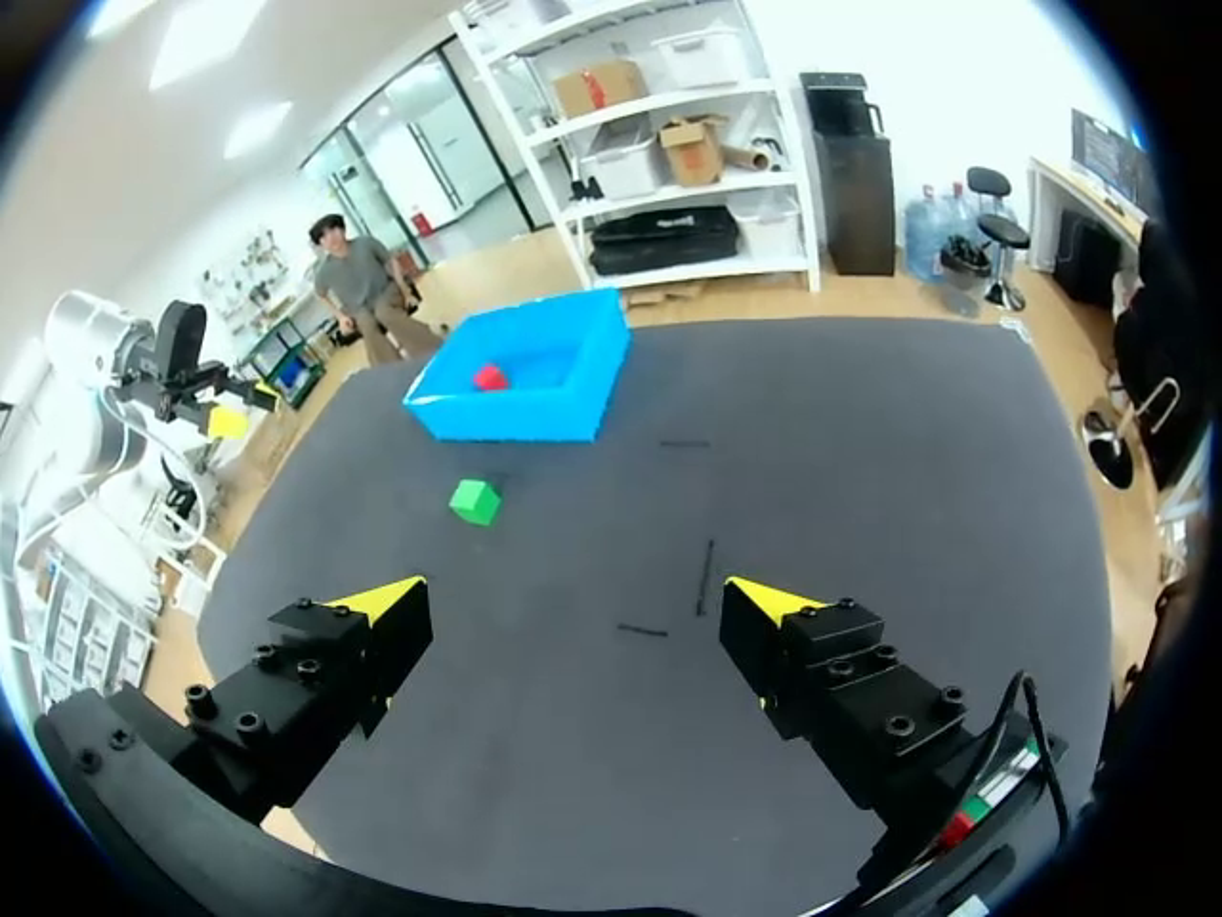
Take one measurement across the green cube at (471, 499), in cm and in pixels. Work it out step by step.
Actual size ≈ 4.5 cm
Endpoints: (454, 491), (497, 512)
Size in the image = √((497 − 454)² + (512 − 491)²) = 48 px
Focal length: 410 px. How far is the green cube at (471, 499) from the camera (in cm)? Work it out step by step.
Distance from the camera = focal length × actual size ÷ size in the image = 410 × 4.5 ÷ 48 = 38.4 cm
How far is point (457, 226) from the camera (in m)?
3.59
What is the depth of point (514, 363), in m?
0.53
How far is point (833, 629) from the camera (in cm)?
6.6
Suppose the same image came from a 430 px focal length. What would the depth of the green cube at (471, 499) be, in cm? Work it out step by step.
Distance from the camera = focal length × actual size ÷ size in the image = 430 × 4.5 ÷ 48 = 40.3 cm
